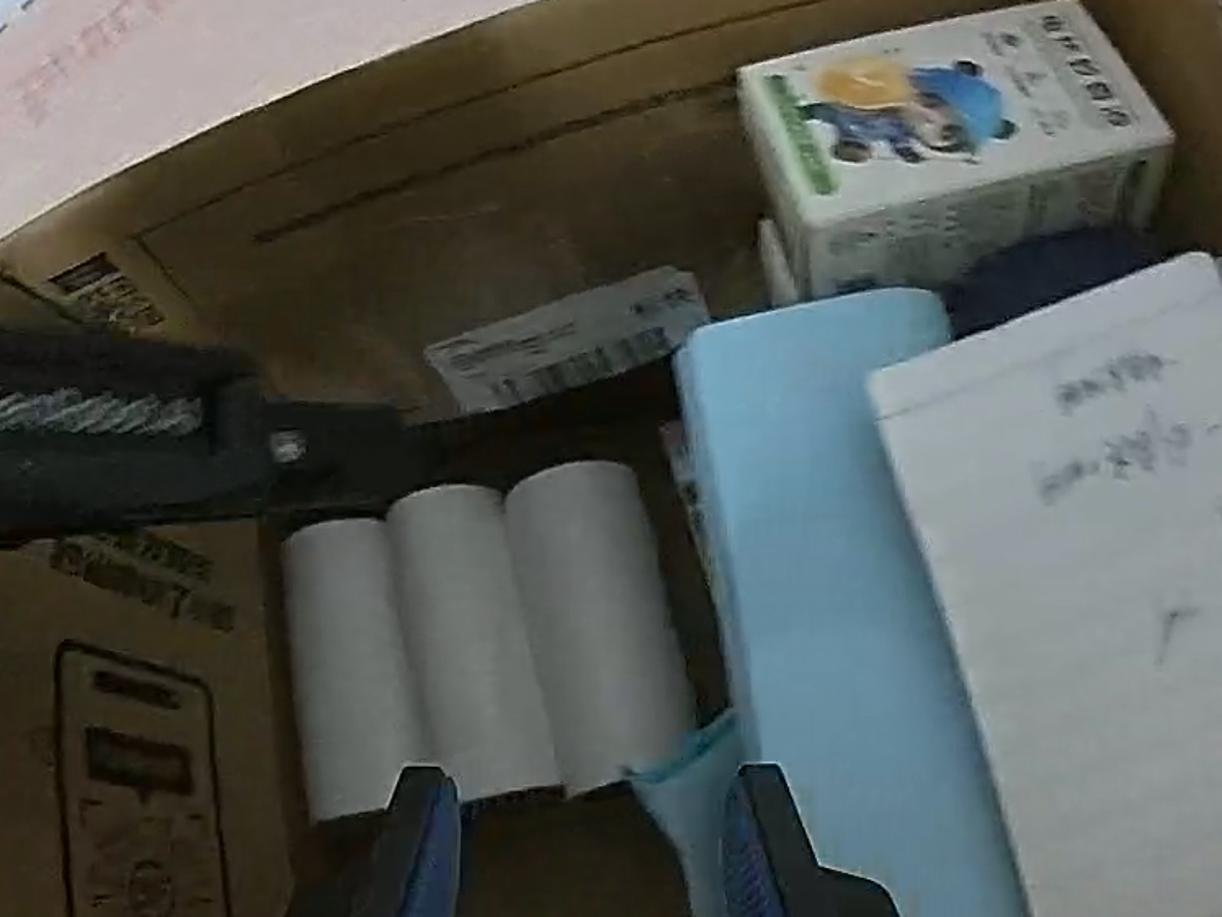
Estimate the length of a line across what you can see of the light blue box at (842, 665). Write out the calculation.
Real span ~ 4.3 cm
Edges: (729, 682), (951, 650)
Span in pixels = sqrt((951 - 729)**2 + (682 - 650)**2) = 224 px
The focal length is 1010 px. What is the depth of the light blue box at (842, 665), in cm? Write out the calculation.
Depth = focal length * real span / span in pixels = 1010 * 4.3 / 224 = 19.4 cm
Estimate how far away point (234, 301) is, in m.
0.26
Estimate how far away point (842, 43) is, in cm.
19.7
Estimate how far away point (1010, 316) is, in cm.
18.9
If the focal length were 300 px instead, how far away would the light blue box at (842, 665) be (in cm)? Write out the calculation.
Depth = focal length * real span / span in pixels = 300 * 4.3 / 224 = 5.8 cm
